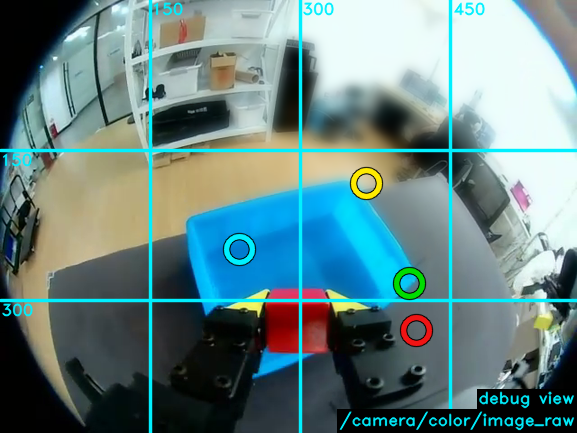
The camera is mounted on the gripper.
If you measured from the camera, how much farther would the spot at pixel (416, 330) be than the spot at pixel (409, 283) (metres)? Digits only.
0.031

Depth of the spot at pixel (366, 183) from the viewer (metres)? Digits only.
1.557

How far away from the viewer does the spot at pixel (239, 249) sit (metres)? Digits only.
0.241

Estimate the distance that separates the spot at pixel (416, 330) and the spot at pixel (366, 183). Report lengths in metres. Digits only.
1.489

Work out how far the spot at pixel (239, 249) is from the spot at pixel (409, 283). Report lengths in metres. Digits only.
0.219

